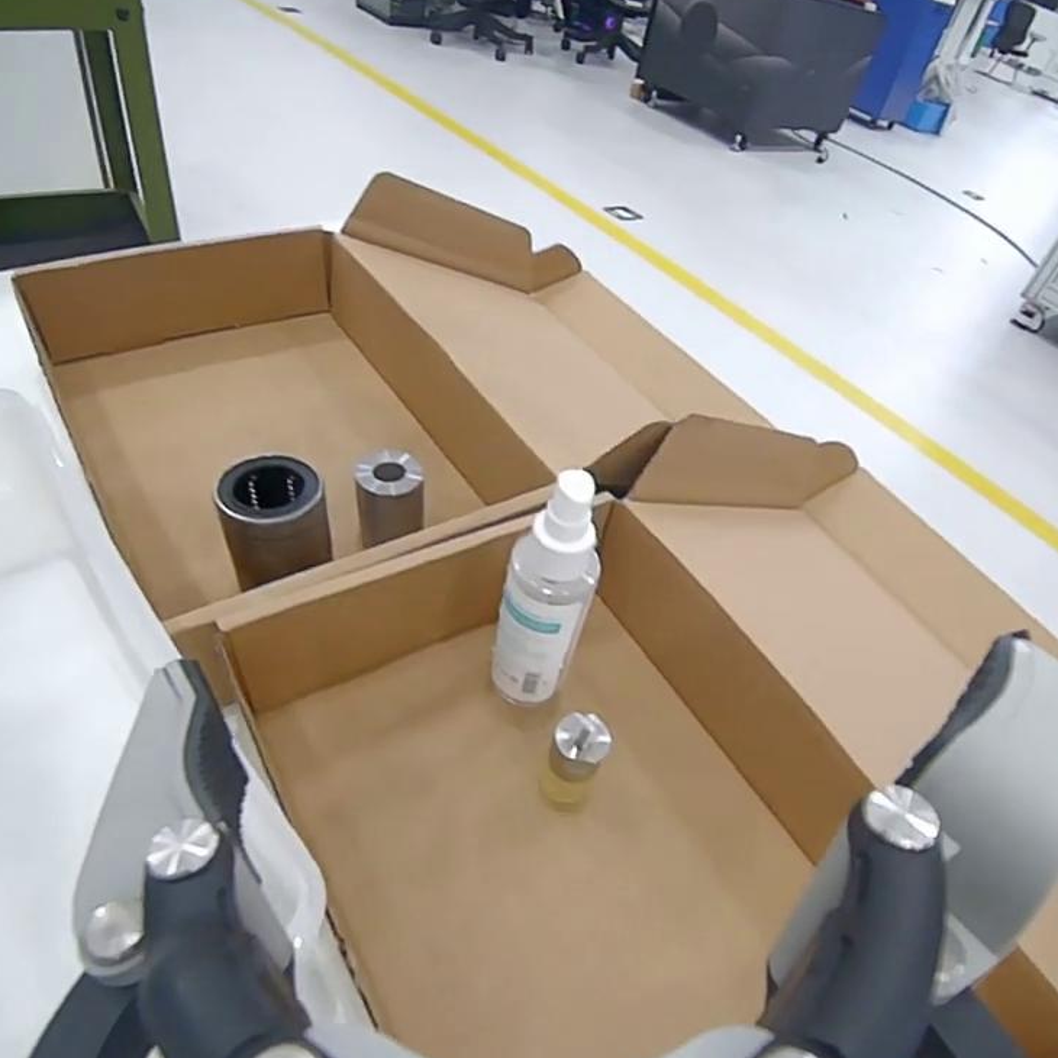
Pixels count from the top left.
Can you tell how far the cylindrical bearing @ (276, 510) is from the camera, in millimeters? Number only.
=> 333
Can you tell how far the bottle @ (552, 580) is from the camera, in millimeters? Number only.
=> 297
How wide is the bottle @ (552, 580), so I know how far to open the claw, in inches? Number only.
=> 1.6
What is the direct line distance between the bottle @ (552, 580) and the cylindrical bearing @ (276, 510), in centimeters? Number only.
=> 14.4
